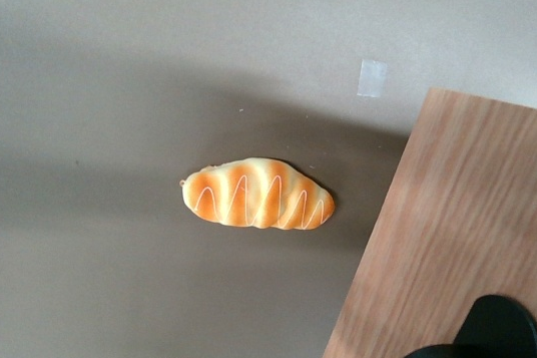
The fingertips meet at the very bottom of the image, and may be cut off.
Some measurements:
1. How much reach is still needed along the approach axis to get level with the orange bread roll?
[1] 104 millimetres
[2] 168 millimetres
[2]
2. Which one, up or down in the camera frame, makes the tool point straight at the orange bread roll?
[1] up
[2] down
[1]
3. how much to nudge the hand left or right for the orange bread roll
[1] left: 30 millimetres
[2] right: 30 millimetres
[1]
